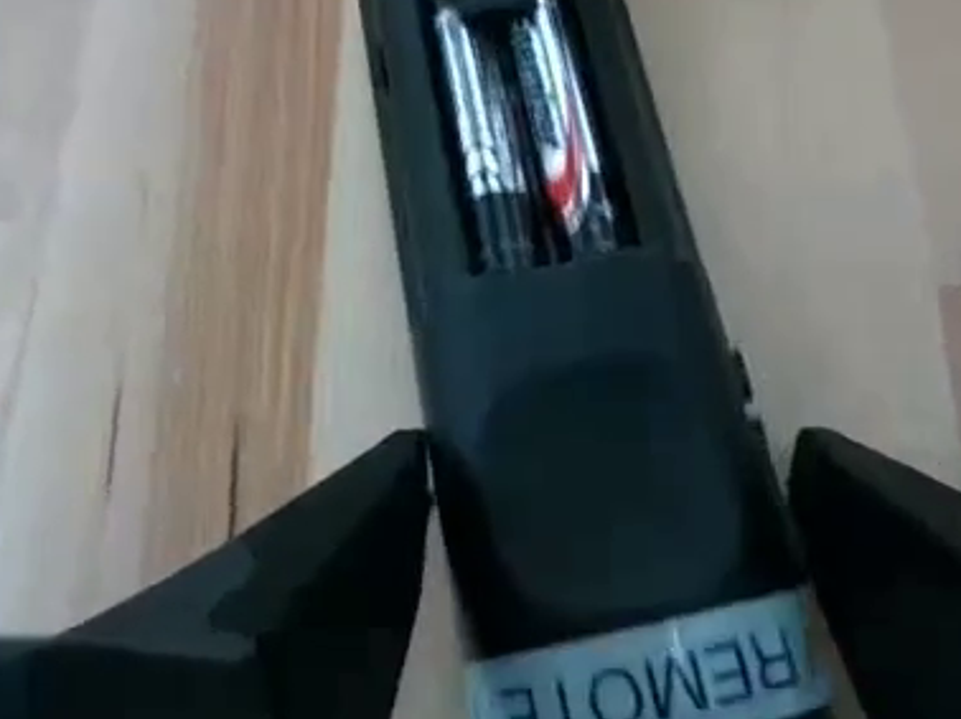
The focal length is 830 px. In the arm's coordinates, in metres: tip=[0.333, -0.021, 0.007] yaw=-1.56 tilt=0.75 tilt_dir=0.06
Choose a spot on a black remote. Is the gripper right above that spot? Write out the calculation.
Black remote: at (570, 367)
Where the gripper would land: (614, 466)
Error right in the image ≈ -0.006 m
Error up in the image ≈ 0.007 m
Image right, in the arm's axes = (cos(yaw), sin(yaw)) = (cos(-1.56), sin(-1.56)) = (0.011, -1.000)
Image up, in the arm's axes = (-sin(yaw), cos(yaw)) = (1.000, 0.011)
Move = error right × image right + error up × image up = -0.006 × (0.011, -1.000) + 0.007 × (1.000, 0.011) = (0.007, 0.006) m
New position = tip + move = (0.333, -0.021) + (0.007, 0.006) = (0.340, -0.015) m
Length of the move = √(0.007² + 0.006²) = 0.009 m
Lined up (within 0.02 m)? 0.009 < 0.02, so yes
